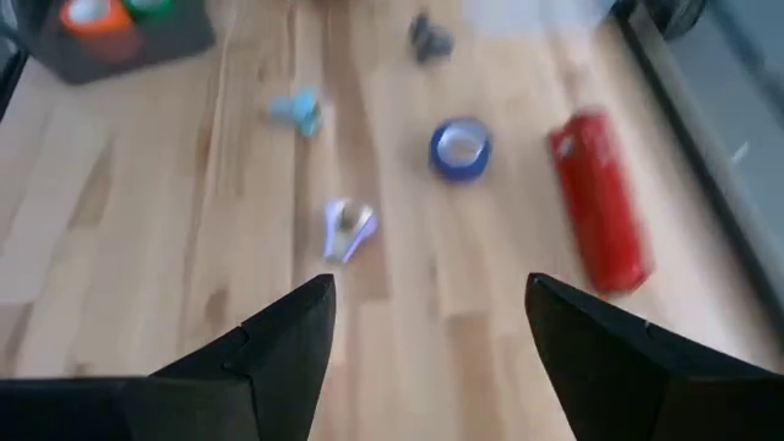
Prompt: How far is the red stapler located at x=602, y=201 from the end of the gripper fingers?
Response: 29.0 centimeters.

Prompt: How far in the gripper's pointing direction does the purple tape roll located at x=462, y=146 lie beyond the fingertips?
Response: 31.4 centimeters.

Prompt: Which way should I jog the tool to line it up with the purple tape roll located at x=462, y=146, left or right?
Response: Right.

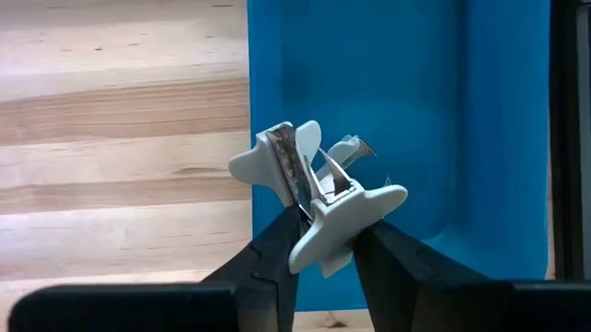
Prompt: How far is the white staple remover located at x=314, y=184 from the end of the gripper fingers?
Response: 1.7 centimeters.

